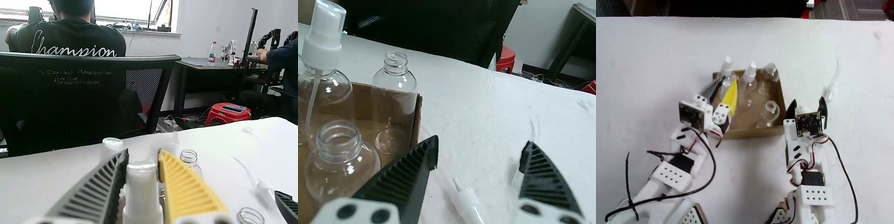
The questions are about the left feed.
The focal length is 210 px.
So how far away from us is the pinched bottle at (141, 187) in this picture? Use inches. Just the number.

4.5

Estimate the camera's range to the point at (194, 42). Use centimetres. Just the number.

208.6

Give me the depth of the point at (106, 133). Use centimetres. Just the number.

61.3

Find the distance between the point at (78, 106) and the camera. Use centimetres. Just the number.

52.1

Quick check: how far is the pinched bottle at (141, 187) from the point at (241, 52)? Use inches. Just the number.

96.8

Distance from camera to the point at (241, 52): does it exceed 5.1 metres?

No.

